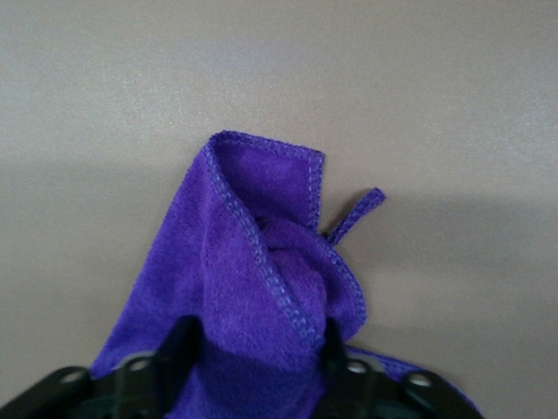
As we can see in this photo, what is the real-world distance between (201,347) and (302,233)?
0.06 metres

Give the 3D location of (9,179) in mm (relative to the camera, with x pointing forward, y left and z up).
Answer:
(164, 134, 15)

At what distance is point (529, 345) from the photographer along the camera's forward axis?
155 mm

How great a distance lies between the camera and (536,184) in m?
0.14

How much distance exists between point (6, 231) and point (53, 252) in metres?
0.03

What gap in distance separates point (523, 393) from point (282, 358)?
0.13 metres

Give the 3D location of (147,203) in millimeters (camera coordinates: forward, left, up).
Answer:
(160, 64, 3)

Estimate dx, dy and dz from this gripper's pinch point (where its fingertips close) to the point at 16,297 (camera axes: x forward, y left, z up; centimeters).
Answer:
(1.0, 12.7, 1.5)

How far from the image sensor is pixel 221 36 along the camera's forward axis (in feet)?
0.48

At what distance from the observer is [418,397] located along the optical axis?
0.317 ft

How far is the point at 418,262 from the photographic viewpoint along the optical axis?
0.15 metres

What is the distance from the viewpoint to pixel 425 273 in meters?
0.15

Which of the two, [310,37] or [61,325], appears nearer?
[310,37]

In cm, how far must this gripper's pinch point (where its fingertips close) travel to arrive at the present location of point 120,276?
7.4

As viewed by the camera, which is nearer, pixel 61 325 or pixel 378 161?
pixel 378 161

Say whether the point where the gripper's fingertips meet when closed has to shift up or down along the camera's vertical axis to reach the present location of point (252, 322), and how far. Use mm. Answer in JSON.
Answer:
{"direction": "up", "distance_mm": 20}

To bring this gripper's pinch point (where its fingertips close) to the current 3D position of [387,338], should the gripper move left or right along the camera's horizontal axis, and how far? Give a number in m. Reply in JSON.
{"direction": "right", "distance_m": 0.062}

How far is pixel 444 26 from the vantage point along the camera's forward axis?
13.9cm

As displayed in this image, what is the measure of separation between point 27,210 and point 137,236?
58mm

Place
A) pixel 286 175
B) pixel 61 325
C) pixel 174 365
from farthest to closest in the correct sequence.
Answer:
1. pixel 61 325
2. pixel 286 175
3. pixel 174 365

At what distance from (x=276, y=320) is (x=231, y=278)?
22 mm

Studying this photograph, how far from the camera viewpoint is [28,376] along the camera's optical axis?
179 millimetres

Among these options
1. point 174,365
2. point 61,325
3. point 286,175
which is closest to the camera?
point 174,365

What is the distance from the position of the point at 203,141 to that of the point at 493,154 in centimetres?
12.8

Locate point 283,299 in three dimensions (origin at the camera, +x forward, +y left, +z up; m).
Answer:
(0.117, -0.001, -0.031)

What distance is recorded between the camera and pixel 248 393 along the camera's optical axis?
0.12 metres
